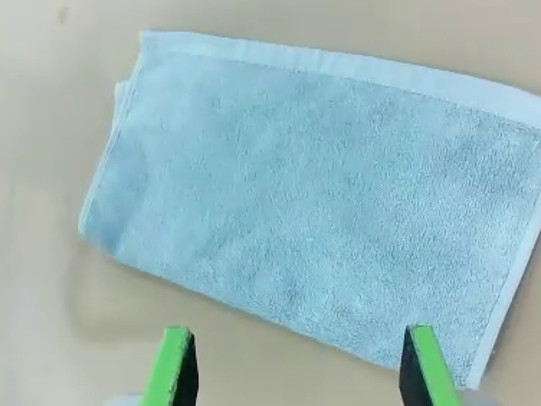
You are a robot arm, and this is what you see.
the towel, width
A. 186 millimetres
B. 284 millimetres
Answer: A. 186 millimetres
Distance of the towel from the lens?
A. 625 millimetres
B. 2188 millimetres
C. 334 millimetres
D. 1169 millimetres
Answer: C. 334 millimetres
